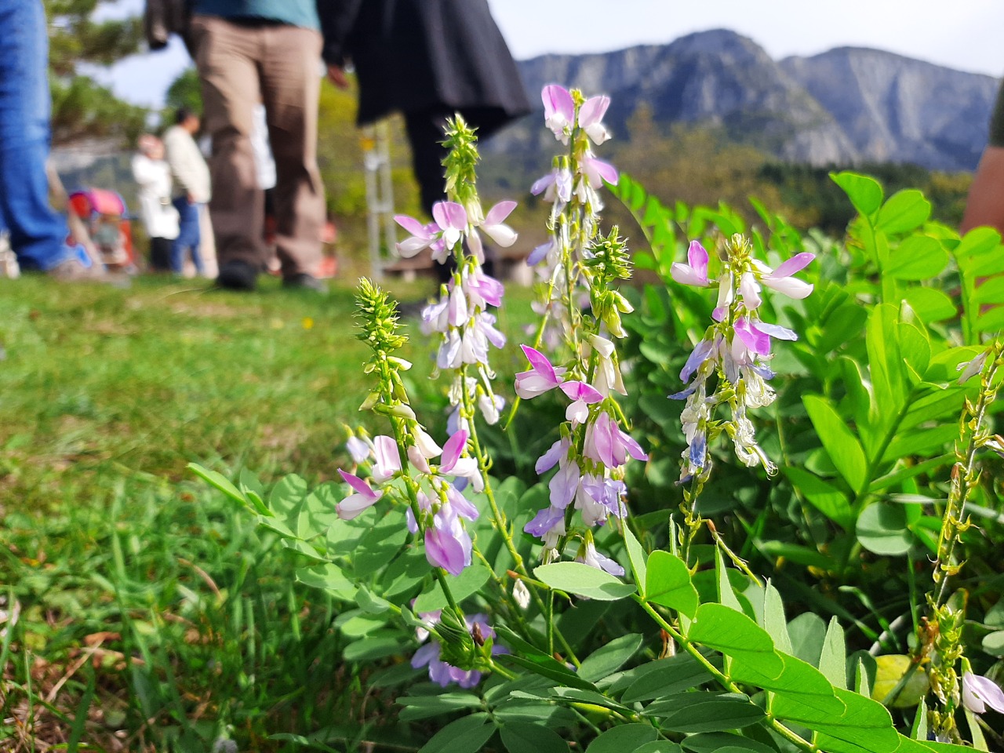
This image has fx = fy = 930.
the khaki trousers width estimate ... 0.34 meters.
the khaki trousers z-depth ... 3.20 meters.
